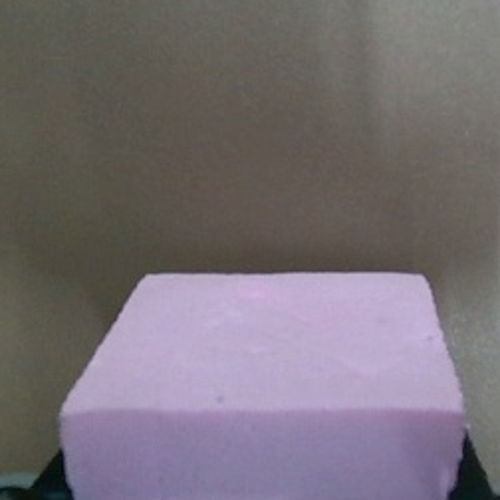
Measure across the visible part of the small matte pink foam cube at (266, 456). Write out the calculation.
Physical size ≈ 6.1 cm
Edges: (66, 456), (459, 456)
Size in pixels = 459 − 66 = 393 px
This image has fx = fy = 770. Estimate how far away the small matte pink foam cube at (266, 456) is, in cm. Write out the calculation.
Depth = focal length × physical size / size in pixels = 770 × 6.1 / 393 = 12.0 cm
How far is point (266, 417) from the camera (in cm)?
11.6
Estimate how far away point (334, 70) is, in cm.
17.3
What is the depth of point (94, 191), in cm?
18.2
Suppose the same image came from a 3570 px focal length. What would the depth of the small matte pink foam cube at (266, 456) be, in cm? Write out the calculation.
Depth = focal length × physical size / size in pixels = 3570 × 6.1 / 393 = 55.4 cm
